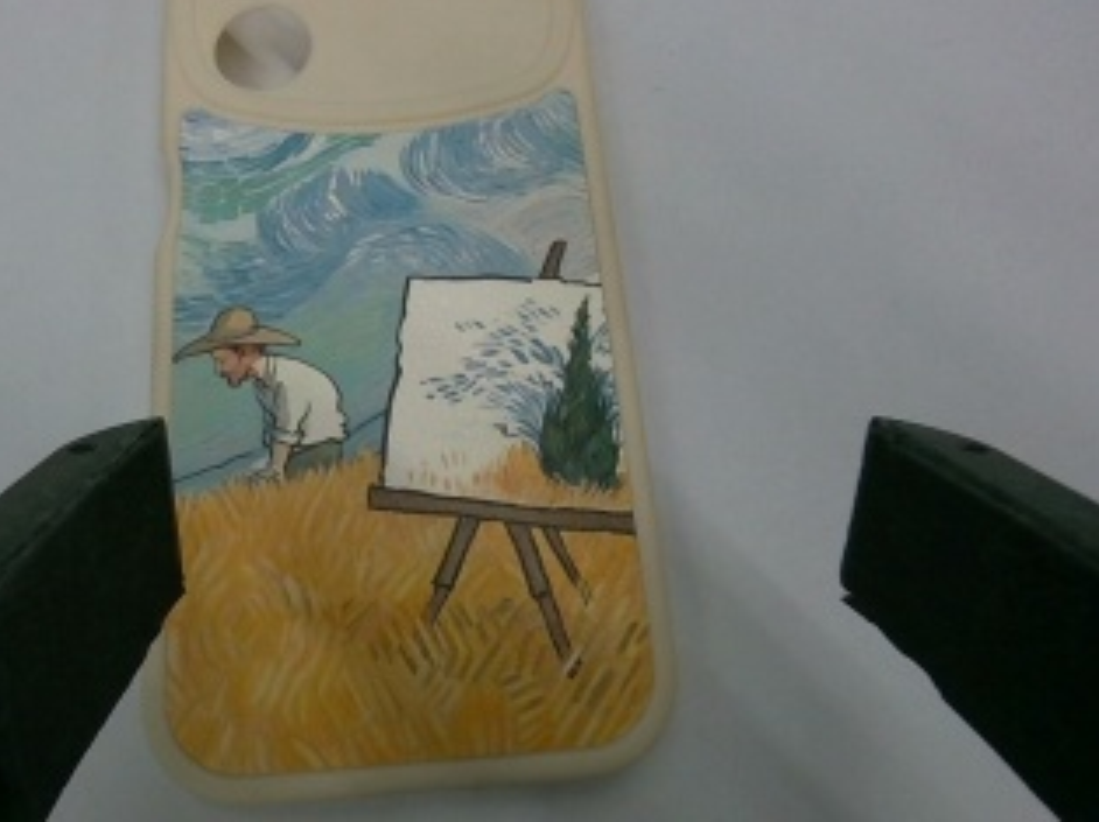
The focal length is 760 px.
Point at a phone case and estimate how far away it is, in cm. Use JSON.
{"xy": [414, 641], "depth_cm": 11.5}
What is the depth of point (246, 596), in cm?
11.7
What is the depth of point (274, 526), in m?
0.121
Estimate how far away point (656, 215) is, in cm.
14.9
